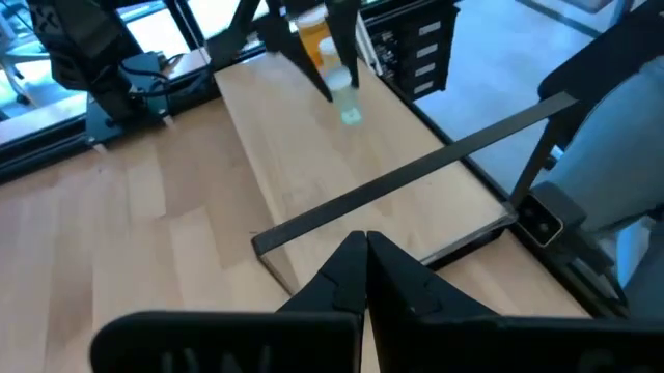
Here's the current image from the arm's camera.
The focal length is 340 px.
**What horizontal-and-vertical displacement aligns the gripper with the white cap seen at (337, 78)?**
0.9 cm left, 4.7 cm up

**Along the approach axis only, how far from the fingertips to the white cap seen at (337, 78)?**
23.5 cm

